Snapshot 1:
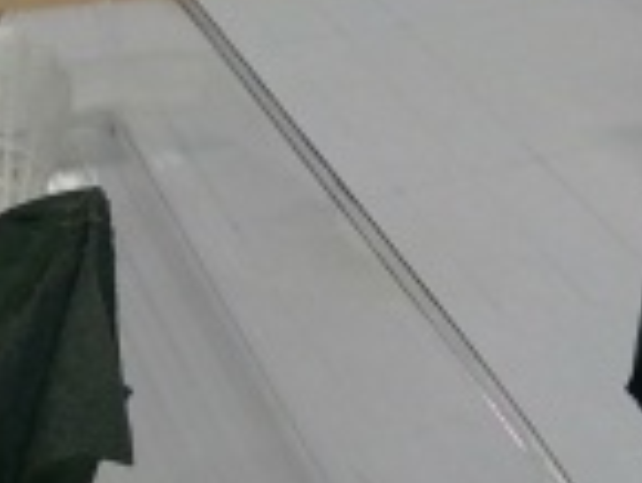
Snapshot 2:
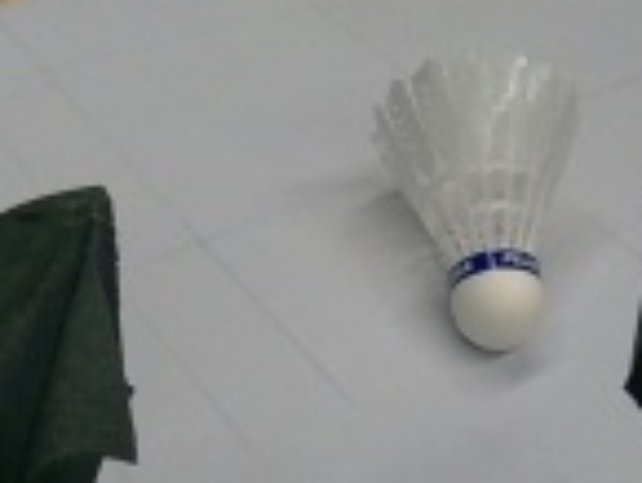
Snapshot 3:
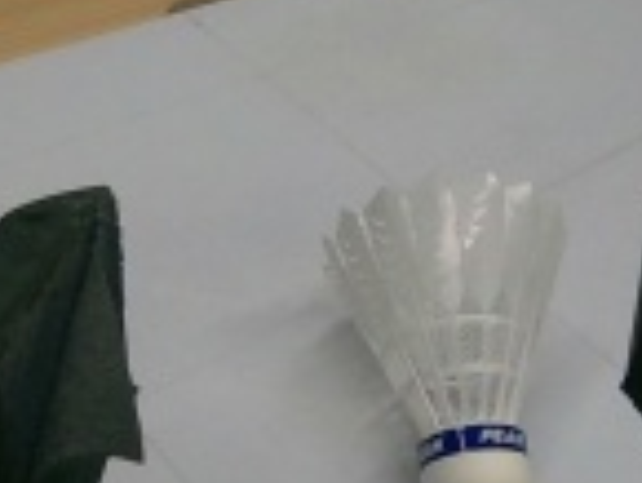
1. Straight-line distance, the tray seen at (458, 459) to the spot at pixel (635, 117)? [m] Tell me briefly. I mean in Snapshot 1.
They're about 0.252 meters apart.
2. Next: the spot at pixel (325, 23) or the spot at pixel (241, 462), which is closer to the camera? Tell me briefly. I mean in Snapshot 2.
The closer one is the spot at pixel (241, 462).
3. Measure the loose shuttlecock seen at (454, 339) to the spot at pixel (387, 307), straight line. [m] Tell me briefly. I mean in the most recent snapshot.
Straight line: 0.018 meters.
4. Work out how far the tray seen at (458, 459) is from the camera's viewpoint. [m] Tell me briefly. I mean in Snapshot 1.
0.174 meters, roughly.
